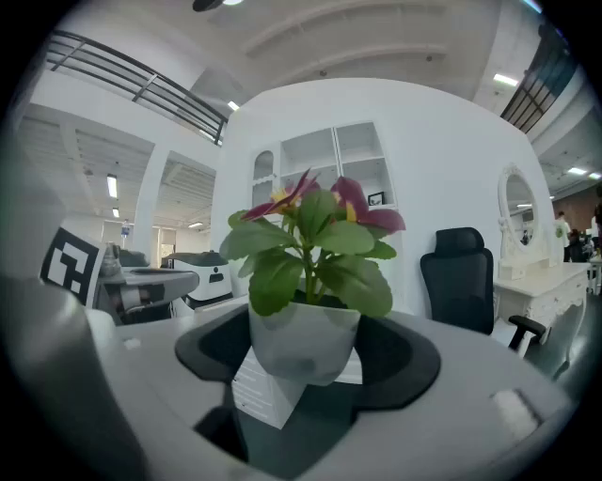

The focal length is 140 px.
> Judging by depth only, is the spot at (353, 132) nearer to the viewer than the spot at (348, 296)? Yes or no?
No
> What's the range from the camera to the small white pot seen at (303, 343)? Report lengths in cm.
6.6 cm.
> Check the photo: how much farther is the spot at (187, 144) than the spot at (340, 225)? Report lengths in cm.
Close to 135.7 cm.
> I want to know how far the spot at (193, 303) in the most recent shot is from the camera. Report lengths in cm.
About 95.6 cm from the camera.
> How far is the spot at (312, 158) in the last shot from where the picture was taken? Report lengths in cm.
It's 109.5 cm away.
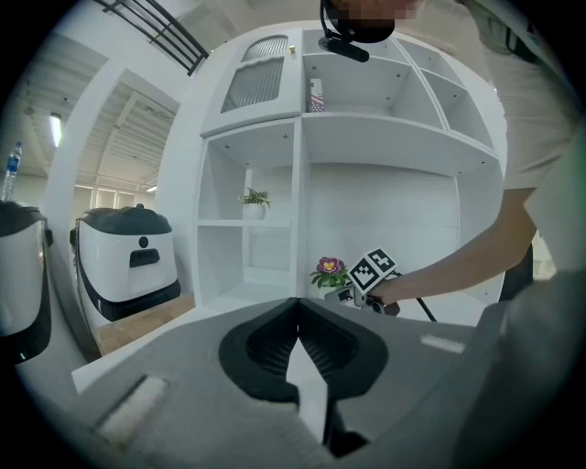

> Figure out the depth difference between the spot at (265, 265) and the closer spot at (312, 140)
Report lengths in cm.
Looks like 24.8 cm.
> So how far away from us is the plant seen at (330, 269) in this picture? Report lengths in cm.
It's roughly 40.4 cm from the lens.
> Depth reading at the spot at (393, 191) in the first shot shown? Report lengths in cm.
I'd estimate 66.3 cm.
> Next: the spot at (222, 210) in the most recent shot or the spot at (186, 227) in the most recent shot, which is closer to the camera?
It looks like the spot at (222, 210) in the most recent shot is nearer.
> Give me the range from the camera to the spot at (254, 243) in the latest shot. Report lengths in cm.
About 62.1 cm from the camera.
